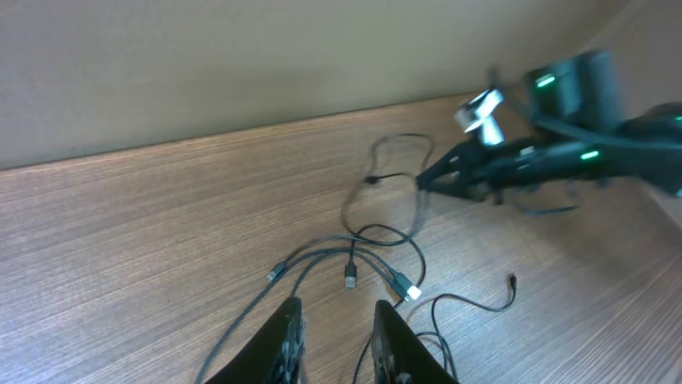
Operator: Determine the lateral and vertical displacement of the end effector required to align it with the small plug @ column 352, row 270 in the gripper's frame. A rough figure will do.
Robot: Shift 14 mm right and 223 mm down.
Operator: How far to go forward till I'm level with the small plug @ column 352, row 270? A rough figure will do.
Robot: Approximately 298 mm.
